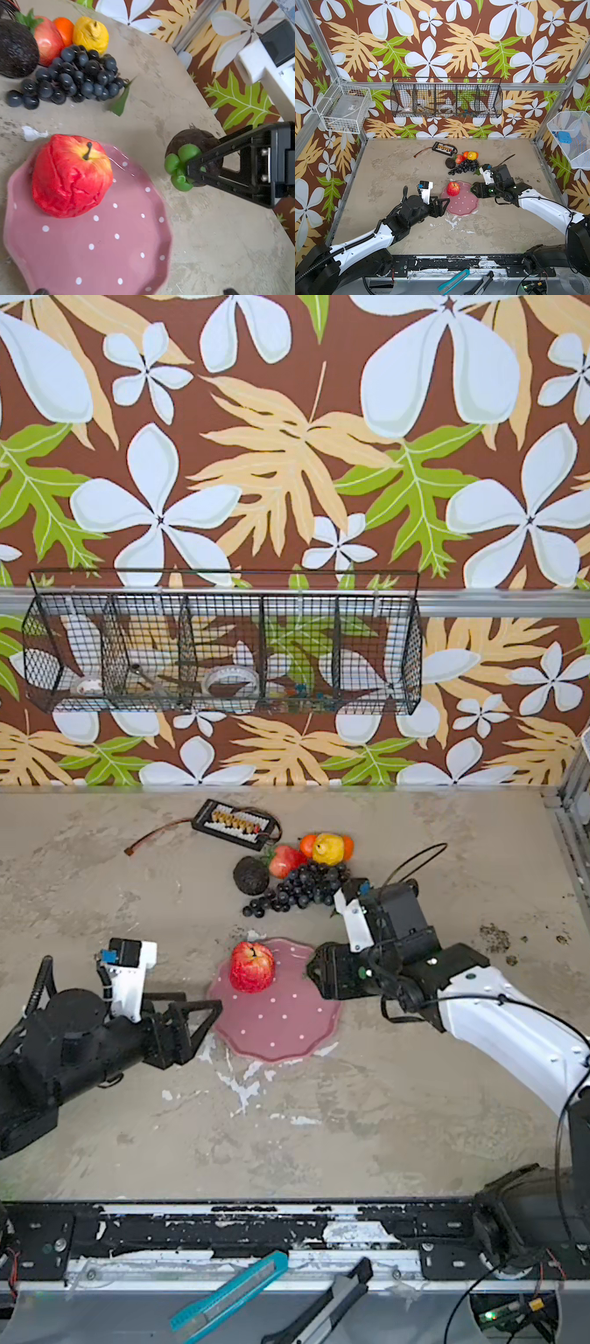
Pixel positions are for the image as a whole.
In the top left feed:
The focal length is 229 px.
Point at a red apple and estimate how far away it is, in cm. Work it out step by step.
Position in the image: (70, 175)
Endpoints: (32, 173), (114, 181)
Size in the image = sqrt((114 - 32)^2 + (181 - 173)^2) = 82 px
Actual size ≈ 7.2 cm
Distance from the camera = focal length * actual size / size in the image = 229 * 7.2 / 82 = 20.1 cm
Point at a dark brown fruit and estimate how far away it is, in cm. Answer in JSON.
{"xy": [194, 140], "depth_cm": 23.9}
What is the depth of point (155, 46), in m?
0.657
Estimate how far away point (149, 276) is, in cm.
26.2
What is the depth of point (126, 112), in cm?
41.0
